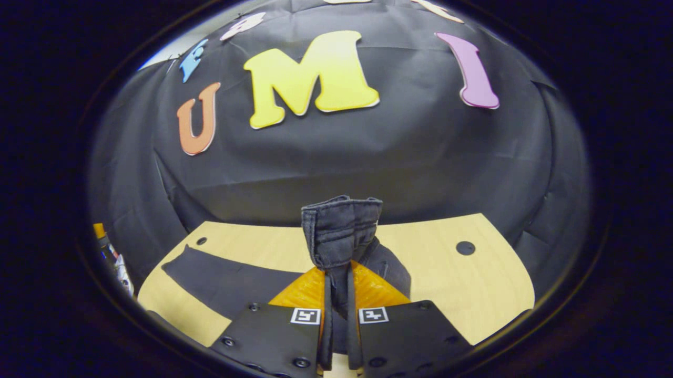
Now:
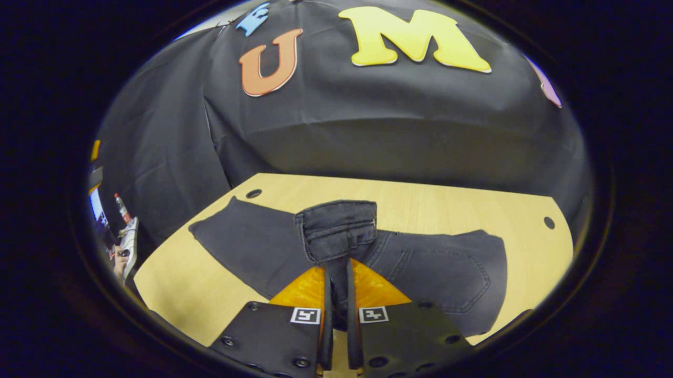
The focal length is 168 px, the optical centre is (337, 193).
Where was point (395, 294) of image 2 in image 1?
on the gripper
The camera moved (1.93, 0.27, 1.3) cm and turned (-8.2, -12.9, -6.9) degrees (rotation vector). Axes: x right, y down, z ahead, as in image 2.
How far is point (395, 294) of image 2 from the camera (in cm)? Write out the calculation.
Match in image 1: it moves with the camera, so can't triangulate
Depth by eye ≈ 8.2 cm
